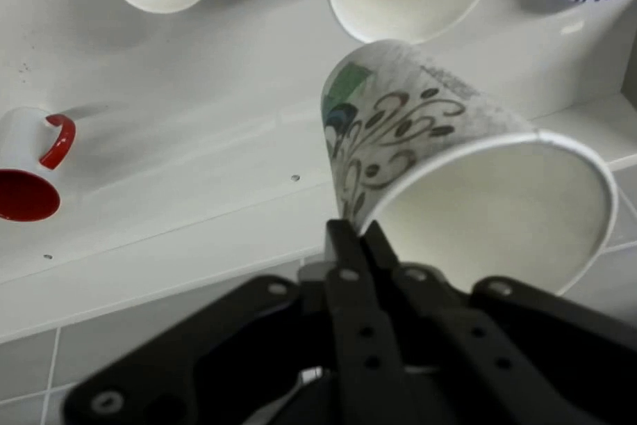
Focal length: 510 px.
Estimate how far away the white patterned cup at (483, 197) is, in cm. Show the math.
True span ≈ 11.9 cm
Edges: (322, 105), (592, 260)
Apparent span = √((592 - 322)² + (260 - 105)²) = 311 px
Depth = focal length × true span / apparent span = 510 × 11.9 / 311 = 19.5 cm
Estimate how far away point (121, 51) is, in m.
0.546
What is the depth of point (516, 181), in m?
0.190
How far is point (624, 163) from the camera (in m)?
0.631
